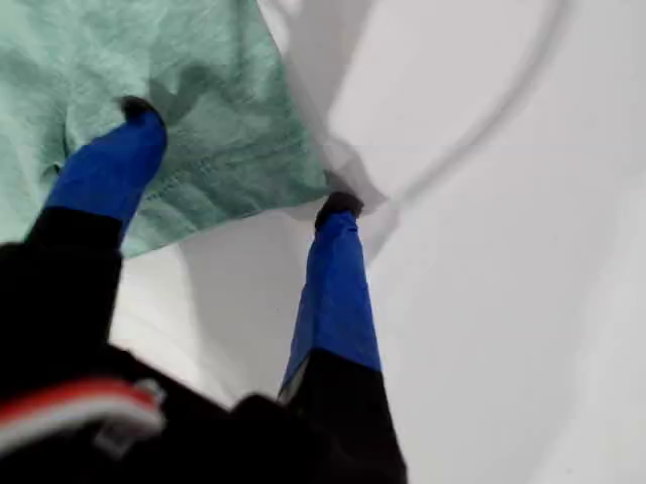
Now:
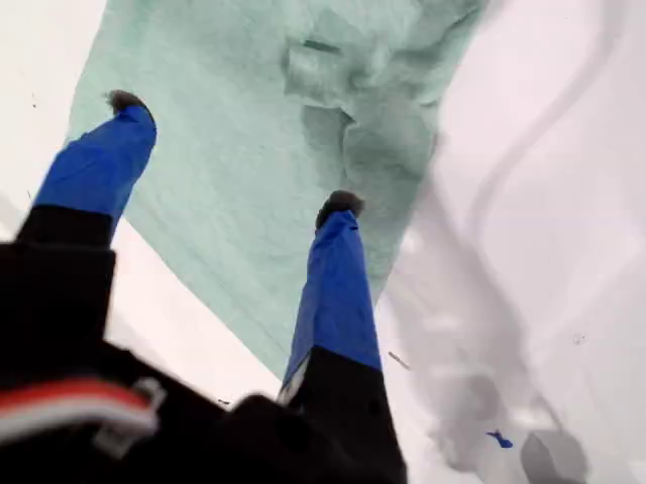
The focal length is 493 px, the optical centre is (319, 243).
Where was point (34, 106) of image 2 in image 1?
out of view
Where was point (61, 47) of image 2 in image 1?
out of view
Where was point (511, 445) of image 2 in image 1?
out of view
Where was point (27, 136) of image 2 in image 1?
out of view
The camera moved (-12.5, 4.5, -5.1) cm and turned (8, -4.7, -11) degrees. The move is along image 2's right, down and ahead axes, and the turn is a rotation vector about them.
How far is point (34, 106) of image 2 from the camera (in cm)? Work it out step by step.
Match in image 1: out of view, so can't triangulate
Depth by eye ≈ 38.6 cm
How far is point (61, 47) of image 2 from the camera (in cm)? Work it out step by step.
Match in image 1: out of view, so can't triangulate
Depth by eye ≈ 34.6 cm
